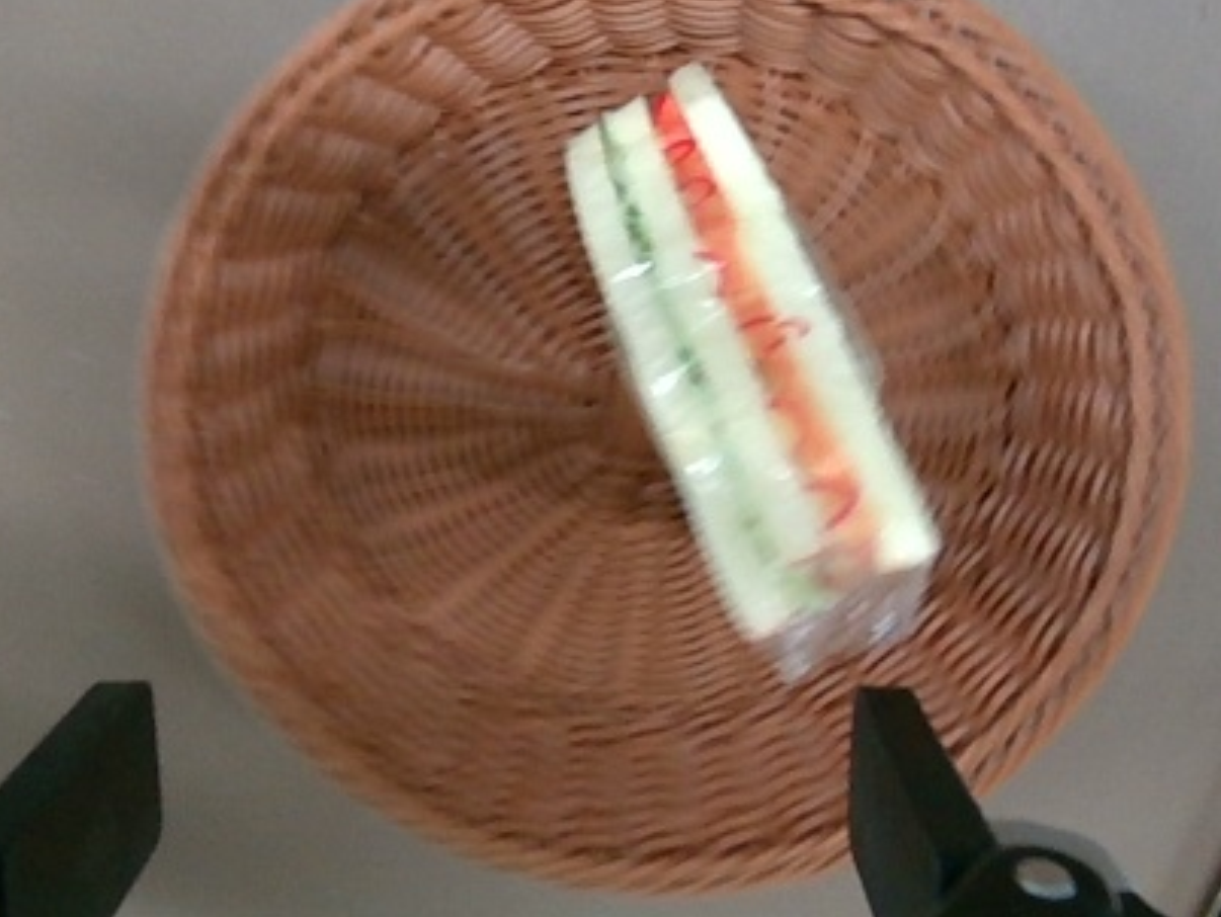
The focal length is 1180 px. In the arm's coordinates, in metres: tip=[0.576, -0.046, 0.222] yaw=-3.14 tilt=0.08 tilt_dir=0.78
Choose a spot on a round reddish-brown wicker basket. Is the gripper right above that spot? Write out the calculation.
Round reddish-brown wicker basket: pixel (414, 493)
Where the gripper would land: (593, 349)
Error right in the image ≈ -0.059 m
Error up in the image ≈ -0.050 m
Image right, in the arm's axes = (cos(yaw), sin(yaw)) = (cos(-3.14), sin(-3.14)) = (-1.000, -0.002)
Image up, in the arm's axes = (-sin(yaw), cos(yaw)) = (0.002, -1.000)
Move = error right × image right + error up × image up = -0.059 × (-1.000, -0.002) + (-0.050) × (0.002, -1.000) = (0.059, 0.050) m
Target = tip + move = (0.576, -0.046) + (0.059, 0.050) = (0.635, 0.004) m
Distance to move = √(0.059² + 0.050²) = 0.077 m
Lined up (within 0.02 m)? 0.077 ≥ 0.02, so no
